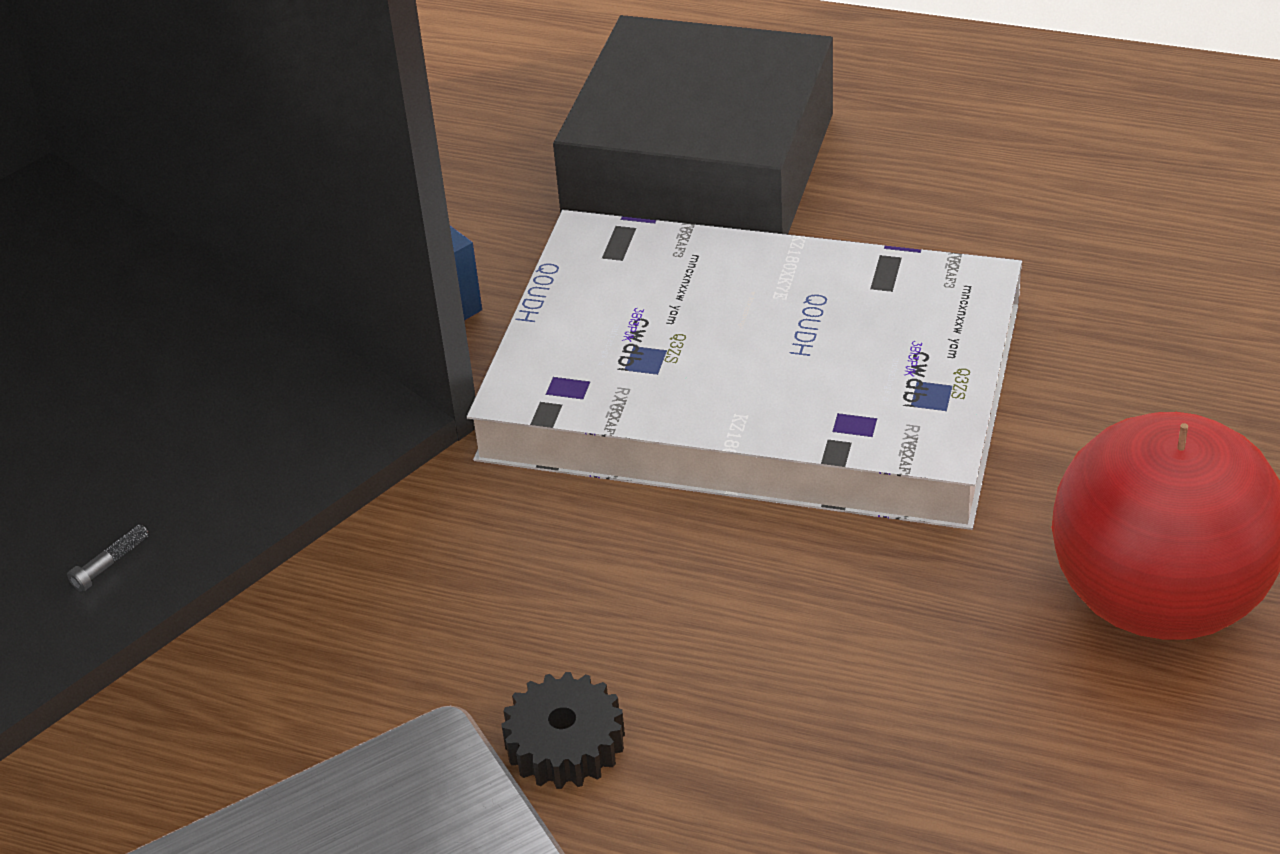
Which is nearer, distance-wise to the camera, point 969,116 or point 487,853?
point 487,853

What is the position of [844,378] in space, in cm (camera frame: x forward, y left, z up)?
(83.9, -8.0, 1.9)

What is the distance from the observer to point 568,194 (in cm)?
95.0

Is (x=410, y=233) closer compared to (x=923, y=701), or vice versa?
(x=923, y=701)

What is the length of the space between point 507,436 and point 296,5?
0.604ft

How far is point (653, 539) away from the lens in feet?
2.670

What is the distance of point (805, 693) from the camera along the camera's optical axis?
2.475 ft

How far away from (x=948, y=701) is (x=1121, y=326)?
21.6 cm

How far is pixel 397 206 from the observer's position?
794 mm

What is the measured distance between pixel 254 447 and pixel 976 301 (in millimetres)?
294

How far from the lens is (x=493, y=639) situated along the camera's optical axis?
0.782m

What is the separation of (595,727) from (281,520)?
0.531 feet

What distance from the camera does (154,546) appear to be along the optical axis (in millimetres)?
811

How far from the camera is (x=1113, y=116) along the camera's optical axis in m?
0.996

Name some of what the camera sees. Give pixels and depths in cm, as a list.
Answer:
- gear [563,730]: 73.3 cm
- book [755,367]: 84.6 cm

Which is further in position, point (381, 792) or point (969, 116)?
point (969, 116)

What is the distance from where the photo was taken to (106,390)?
879 millimetres

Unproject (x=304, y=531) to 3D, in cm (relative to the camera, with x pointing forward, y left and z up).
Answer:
(81.7, 12.7, -4.0)
